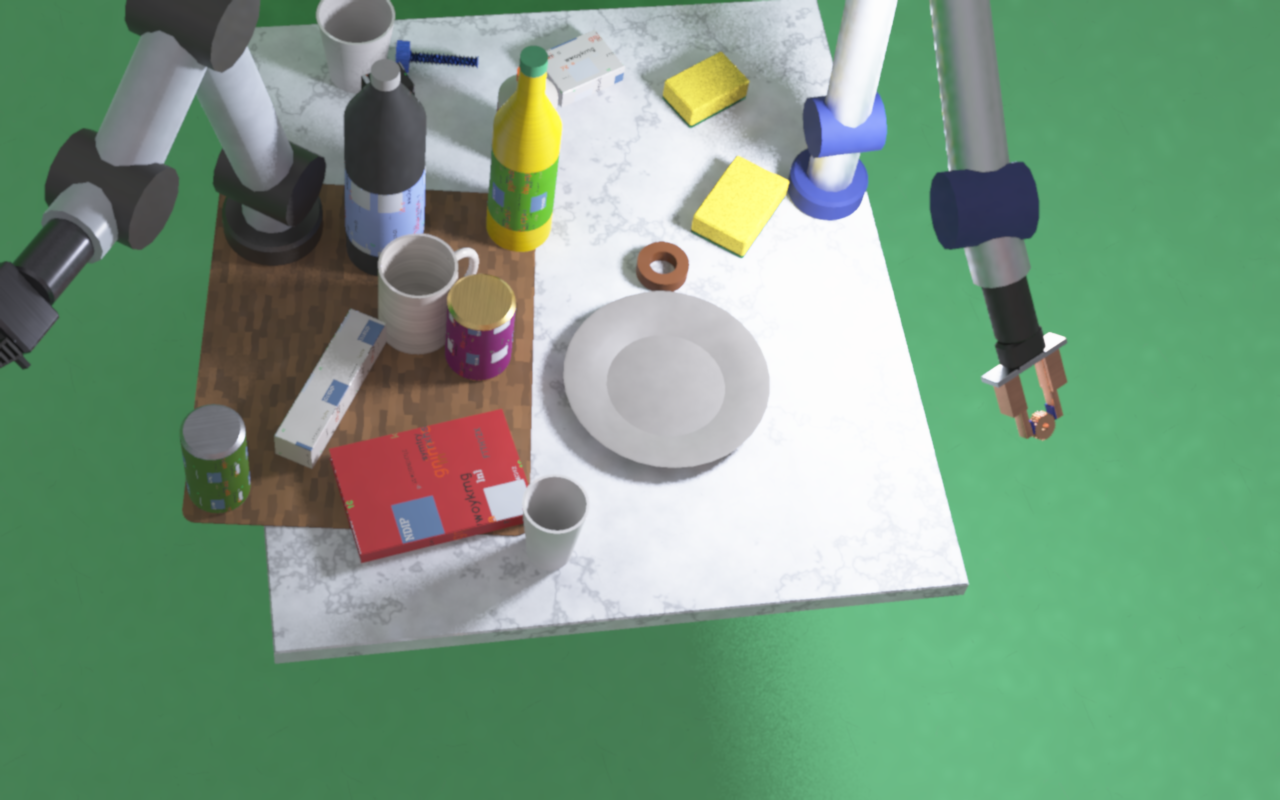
Query: The cup @ [354, 37] — depth? Use centimeters. A rough figure will do.
Result: Around 266 cm
Query: What's the range from the camera to the book @ [430, 485]? Use centimeters. A rough figure will do.
Result: Around 235 cm
Query: how far the box @ [330, 388] from the mug @ [418, 276]
Use centimeters. A rough figure will do.
Result: Around 18 cm
Query: What's the depth to pixel [1015, 301]? Use centimeters. A rough figure will do.
Result: Around 201 cm
Query: Camera-to-box @ [330, 388] range? Use centimeters. A rough figure will do.
Result: Around 238 cm
Query: How far does the camera sit from the mug @ [418, 276]? Use centimeters. A rough figure will do.
Result: Around 248 cm
Query: I want to know how far pixel [581, 522] is from pixel [758, 222]. Use centimeters. A rough figure will do.
Result: Around 50 cm
